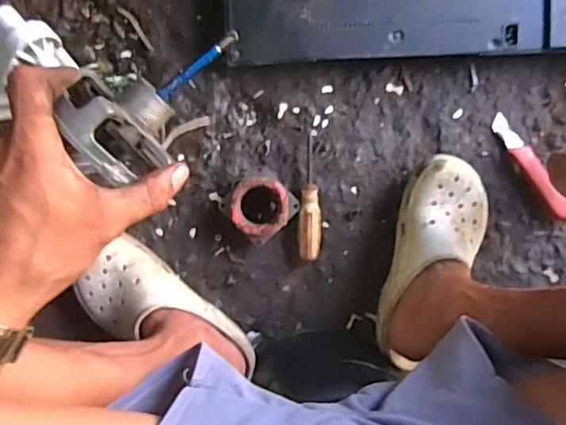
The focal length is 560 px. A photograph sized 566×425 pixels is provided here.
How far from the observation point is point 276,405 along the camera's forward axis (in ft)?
1.633

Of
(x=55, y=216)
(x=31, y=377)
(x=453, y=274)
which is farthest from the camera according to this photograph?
(x=453, y=274)

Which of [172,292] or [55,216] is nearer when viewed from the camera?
[55,216]

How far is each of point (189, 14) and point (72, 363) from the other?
43.8cm

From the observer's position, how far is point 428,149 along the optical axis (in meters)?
0.714

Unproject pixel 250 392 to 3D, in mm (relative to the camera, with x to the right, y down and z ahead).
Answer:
(-29, 164, 506)

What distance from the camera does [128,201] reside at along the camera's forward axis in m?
0.321

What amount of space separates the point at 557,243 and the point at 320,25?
1.358ft

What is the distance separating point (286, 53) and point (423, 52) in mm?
163

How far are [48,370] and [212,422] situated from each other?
140mm

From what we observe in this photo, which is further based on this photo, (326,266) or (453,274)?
(326,266)

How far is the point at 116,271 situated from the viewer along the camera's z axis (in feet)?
2.202

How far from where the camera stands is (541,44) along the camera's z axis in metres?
0.665

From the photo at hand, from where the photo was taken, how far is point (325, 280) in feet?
2.385

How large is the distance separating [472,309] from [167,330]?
1.070 feet

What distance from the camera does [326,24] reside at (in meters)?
0.651

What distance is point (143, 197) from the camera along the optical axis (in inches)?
12.80

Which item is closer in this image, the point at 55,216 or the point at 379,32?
the point at 55,216

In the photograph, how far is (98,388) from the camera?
499 millimetres

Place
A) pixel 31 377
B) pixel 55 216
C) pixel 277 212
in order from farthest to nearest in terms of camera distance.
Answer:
pixel 277 212 > pixel 31 377 > pixel 55 216

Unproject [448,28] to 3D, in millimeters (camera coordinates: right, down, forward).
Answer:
(197, -219, 665)

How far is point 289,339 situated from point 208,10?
0.429 metres

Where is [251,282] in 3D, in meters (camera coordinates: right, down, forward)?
(-0.041, 0.091, 0.722)
